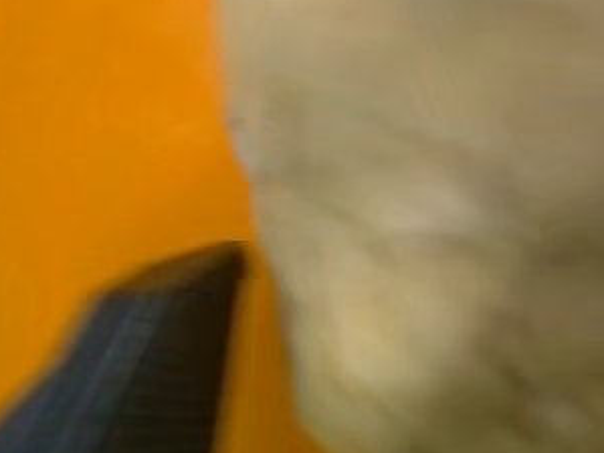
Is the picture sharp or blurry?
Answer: Blurry
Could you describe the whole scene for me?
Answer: A pale beige, mottled object fills most of the right side of the view, very close to the camera and out of focus. Behind it is a plain, bright orange surface. At the lower left, a dark, ridged finger, probably the gripper's, points up toward the beige object.
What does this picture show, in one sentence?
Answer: It is a blurry close-up of a pale, creased-looking beige object against an orange background, with a dark gripper finger at the lower left.
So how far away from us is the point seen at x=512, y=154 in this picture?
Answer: 7.0 cm
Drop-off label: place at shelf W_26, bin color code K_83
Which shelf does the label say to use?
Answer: W_26
